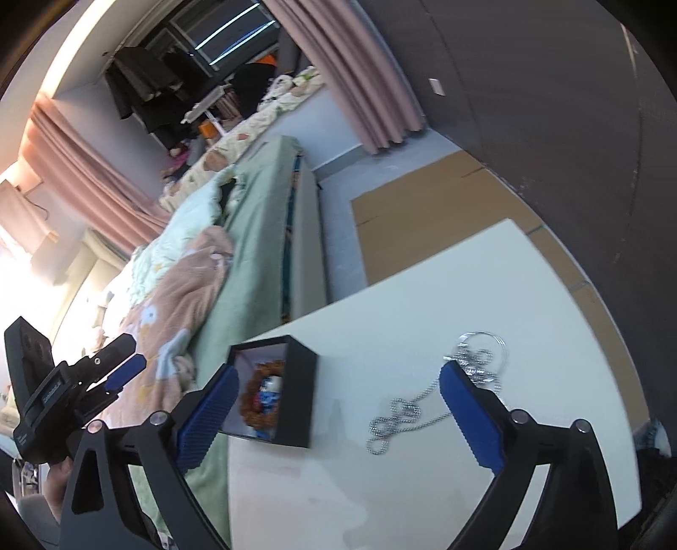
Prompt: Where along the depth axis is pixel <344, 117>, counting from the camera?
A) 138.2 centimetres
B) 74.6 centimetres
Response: A)

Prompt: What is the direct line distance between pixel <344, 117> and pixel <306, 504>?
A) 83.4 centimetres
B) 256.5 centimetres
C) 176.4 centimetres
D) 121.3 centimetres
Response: C)

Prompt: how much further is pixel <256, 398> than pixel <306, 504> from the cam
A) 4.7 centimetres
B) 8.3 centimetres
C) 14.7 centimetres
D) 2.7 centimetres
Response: B)

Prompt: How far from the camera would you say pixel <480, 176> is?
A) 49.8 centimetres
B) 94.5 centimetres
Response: B)

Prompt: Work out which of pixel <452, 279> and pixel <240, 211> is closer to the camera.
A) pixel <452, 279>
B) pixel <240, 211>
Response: A)

